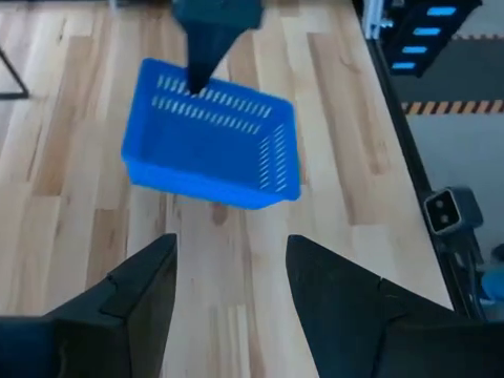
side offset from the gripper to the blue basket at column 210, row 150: left 0.008 meters
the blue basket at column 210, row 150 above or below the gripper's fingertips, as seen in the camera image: above
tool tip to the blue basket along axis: 0.240 meters
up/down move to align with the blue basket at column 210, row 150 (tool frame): down 0.022 meters
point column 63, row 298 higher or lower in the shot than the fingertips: lower
